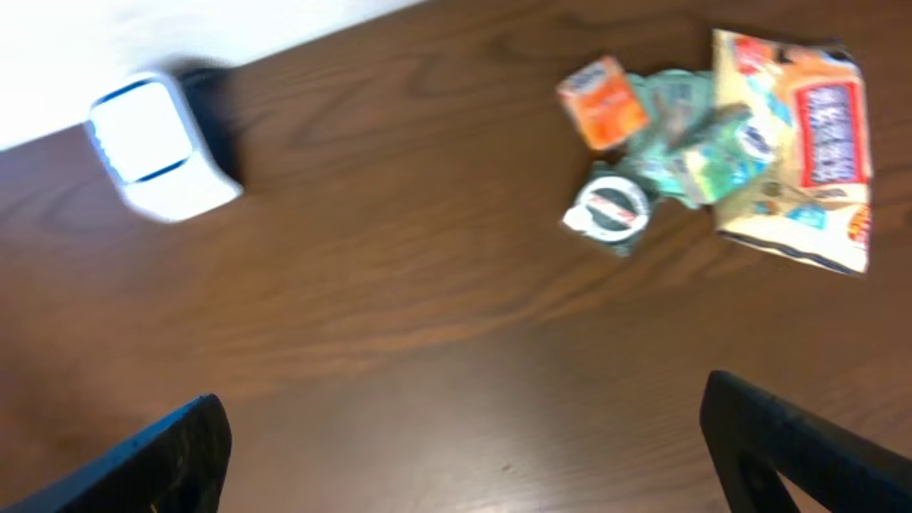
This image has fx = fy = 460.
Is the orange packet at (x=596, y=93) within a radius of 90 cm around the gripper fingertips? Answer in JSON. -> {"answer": true}
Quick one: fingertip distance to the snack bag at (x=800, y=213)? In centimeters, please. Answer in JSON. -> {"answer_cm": 37.9}
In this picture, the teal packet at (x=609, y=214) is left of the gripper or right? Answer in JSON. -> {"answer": "right"}
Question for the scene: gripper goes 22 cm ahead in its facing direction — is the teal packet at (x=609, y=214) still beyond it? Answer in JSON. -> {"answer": true}
